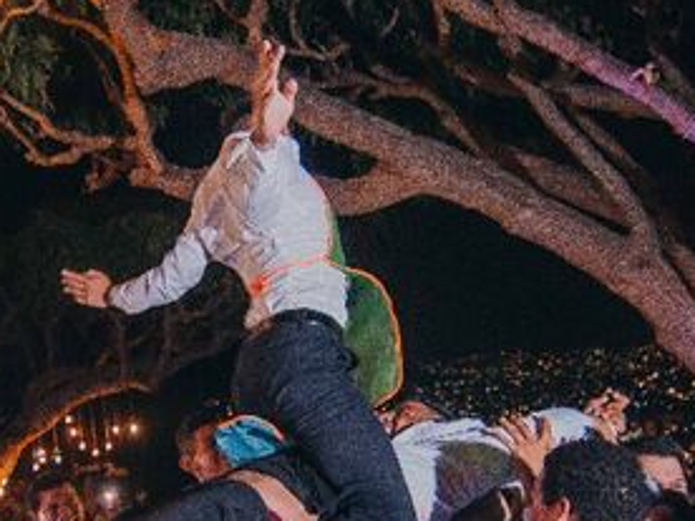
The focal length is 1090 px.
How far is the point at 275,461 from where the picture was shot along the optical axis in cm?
308

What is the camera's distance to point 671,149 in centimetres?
1315

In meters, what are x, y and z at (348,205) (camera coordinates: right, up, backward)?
(-0.01, 0.35, -7.27)

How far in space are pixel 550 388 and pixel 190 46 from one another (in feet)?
32.3

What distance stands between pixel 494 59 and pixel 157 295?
6100 millimetres

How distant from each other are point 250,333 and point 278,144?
1.92ft

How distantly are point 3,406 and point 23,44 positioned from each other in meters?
12.7

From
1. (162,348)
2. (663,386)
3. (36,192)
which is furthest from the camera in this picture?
(36,192)

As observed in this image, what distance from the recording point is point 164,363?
667 inches

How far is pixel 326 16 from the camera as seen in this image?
30.6 feet

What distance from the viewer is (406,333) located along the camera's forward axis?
16.7 meters

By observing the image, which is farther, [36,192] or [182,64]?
[36,192]

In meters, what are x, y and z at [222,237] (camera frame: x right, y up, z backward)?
(-0.41, 0.07, -3.58)

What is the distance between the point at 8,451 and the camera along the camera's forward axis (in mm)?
16302

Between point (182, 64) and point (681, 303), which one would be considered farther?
point (681, 303)

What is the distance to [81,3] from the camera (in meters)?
7.44

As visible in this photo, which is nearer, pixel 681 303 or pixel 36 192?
pixel 681 303

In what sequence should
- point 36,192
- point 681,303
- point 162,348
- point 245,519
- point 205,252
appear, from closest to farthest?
1. point 245,519
2. point 205,252
3. point 681,303
4. point 162,348
5. point 36,192

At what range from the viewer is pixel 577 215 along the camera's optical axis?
7.36 m

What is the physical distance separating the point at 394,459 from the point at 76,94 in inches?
322

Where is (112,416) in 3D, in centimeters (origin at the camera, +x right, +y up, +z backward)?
(-452, -299, -2034)

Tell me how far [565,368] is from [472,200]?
8.25 m

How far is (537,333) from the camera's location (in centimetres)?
1553
